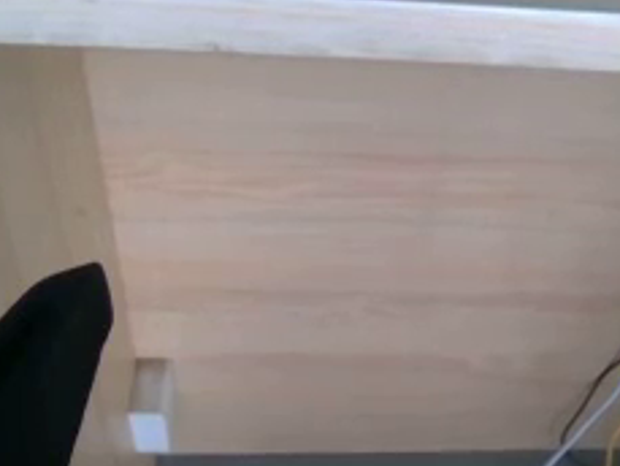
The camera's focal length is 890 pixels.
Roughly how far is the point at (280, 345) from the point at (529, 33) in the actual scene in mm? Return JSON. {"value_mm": 869}
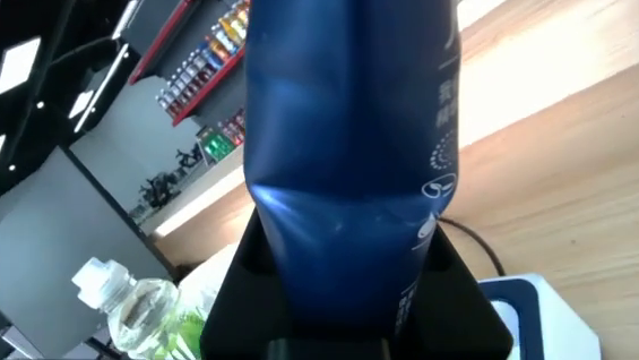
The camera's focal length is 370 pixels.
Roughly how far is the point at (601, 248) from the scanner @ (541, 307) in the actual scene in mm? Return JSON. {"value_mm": 113}
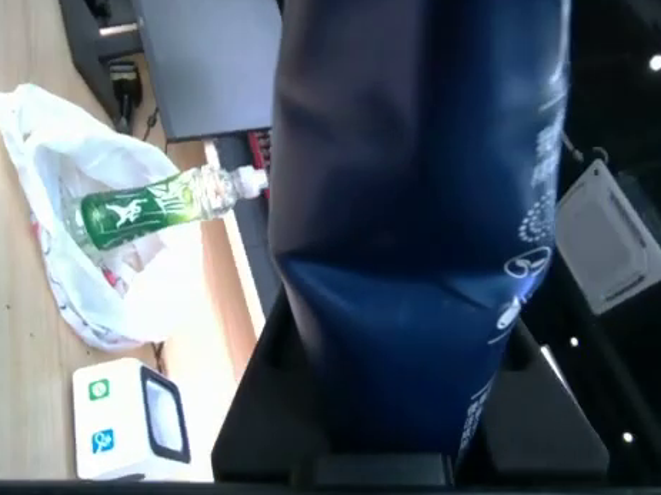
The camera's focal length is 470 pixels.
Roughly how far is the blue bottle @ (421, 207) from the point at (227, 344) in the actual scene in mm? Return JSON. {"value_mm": 811}
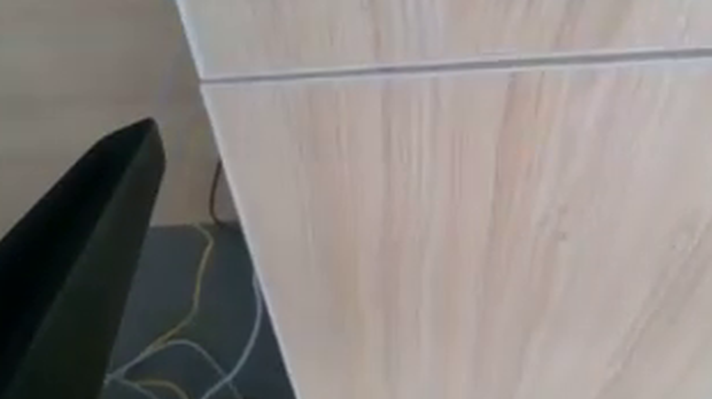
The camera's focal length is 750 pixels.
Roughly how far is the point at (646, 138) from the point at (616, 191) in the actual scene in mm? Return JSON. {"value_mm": 63}
